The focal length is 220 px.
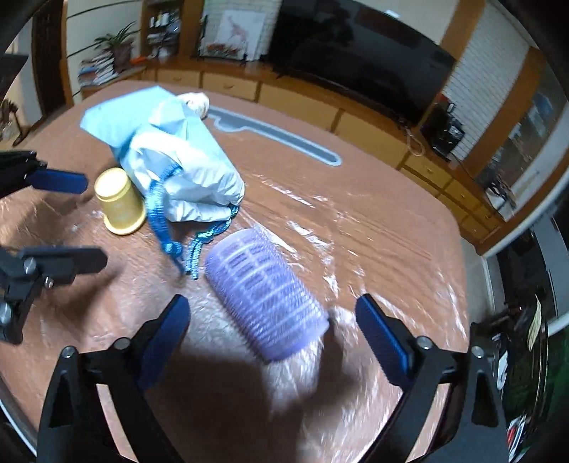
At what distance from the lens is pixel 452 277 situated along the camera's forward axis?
19.1 centimetres

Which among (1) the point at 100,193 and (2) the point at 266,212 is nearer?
(1) the point at 100,193

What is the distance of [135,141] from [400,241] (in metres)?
0.233

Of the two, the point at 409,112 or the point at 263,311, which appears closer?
the point at 263,311

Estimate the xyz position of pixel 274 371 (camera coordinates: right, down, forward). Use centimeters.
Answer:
(0.0, 7.8, 11.4)

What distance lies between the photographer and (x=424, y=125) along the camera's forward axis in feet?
4.228

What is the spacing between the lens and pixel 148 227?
142mm

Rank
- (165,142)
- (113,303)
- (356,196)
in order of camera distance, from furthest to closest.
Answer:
(356,196) > (113,303) > (165,142)

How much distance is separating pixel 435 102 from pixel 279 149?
5.428ft

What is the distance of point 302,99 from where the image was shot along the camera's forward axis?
4.041 feet

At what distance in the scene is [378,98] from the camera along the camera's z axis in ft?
3.910

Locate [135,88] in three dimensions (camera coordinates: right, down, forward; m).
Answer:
(-0.251, -0.273, 0.261)

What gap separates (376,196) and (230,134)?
0.577 feet

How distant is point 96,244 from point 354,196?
0.236 metres

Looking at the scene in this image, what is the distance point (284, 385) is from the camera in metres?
0.110

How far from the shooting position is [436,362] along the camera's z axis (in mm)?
52

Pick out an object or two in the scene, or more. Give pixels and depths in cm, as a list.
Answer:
- long grey strip (277, 135): 23.8 cm
- purple hair roller (265, 292): 10.1 cm

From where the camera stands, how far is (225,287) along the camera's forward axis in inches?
4.22
